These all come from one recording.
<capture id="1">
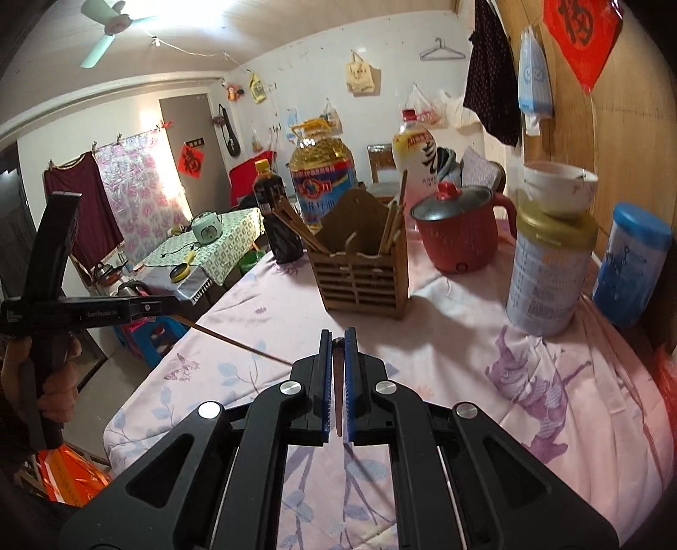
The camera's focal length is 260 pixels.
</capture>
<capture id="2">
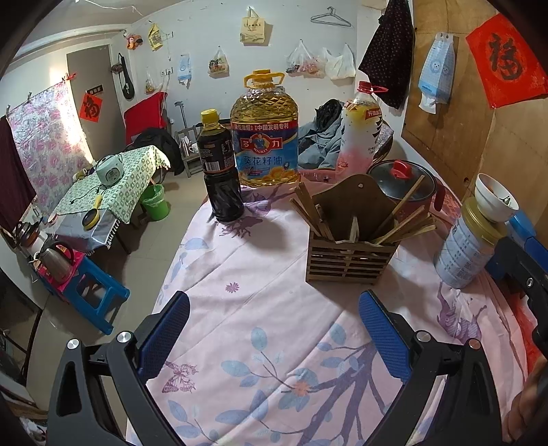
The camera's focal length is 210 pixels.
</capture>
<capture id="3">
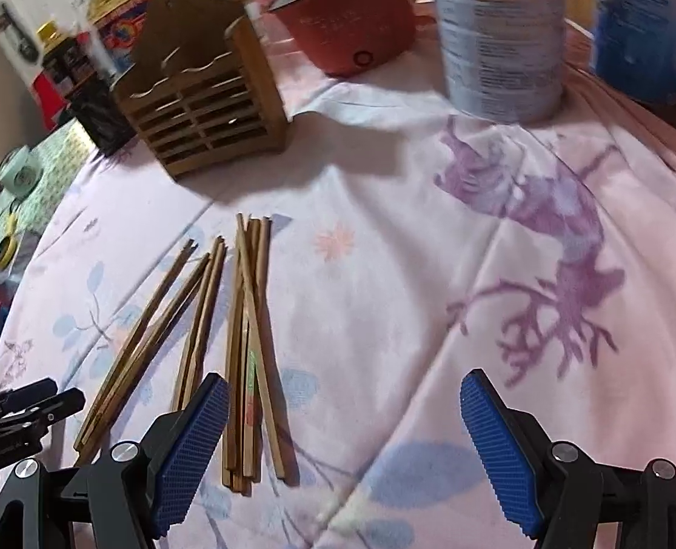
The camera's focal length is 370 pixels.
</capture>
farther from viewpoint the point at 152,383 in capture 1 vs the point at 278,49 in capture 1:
The point at 278,49 in capture 1
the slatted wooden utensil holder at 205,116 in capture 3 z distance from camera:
32.4 centimetres
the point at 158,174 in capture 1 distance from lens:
202.0 centimetres
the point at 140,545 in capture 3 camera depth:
4.7 centimetres
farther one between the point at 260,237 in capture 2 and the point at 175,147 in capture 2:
The point at 175,147 in capture 2
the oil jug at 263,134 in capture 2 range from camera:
43.5 centimetres
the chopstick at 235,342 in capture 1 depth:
42.6 centimetres
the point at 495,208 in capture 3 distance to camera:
25.1 centimetres
